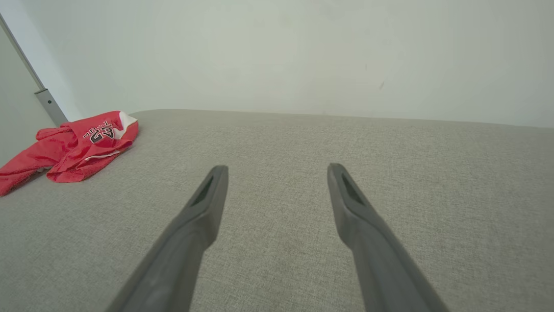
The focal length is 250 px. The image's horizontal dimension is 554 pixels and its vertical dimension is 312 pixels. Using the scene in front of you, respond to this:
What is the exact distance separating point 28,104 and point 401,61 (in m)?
1.195

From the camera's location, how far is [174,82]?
2.364 ft

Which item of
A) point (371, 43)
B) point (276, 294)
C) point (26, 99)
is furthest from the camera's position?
point (26, 99)

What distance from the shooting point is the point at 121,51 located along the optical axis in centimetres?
74.9

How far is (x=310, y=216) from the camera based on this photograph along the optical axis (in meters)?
0.214

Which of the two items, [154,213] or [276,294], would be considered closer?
[276,294]

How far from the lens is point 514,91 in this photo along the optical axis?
15.68 inches

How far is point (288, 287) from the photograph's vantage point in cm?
16.9

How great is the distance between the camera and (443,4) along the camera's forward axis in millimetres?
387

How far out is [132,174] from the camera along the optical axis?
32.1 centimetres

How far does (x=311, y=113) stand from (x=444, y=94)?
26.7cm

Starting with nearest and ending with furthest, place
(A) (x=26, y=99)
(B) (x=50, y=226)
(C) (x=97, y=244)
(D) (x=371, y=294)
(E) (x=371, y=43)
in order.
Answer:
1. (D) (x=371, y=294)
2. (C) (x=97, y=244)
3. (B) (x=50, y=226)
4. (E) (x=371, y=43)
5. (A) (x=26, y=99)

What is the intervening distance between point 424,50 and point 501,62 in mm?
123

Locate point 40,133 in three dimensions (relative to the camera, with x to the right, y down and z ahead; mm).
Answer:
(-410, -39, 430)

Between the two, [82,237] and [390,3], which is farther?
[390,3]

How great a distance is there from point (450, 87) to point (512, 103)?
0.349 ft

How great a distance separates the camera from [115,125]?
0.444 m

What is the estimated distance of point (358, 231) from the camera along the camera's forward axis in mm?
75

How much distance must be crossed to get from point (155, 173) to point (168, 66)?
0.496 metres

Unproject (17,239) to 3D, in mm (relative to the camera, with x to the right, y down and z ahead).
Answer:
(-290, 93, 268)

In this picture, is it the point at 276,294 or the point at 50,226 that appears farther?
the point at 50,226

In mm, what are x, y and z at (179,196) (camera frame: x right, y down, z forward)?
(-105, 43, 268)

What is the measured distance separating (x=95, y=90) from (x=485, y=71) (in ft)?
3.703
